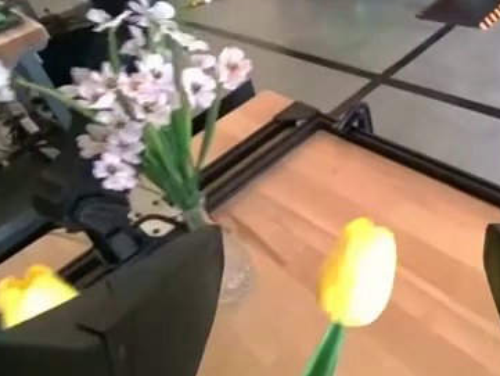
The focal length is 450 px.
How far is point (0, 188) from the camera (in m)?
2.025
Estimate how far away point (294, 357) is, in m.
0.481
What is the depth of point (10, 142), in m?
2.335
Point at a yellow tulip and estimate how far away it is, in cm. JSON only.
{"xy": [360, 267], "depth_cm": 19.6}
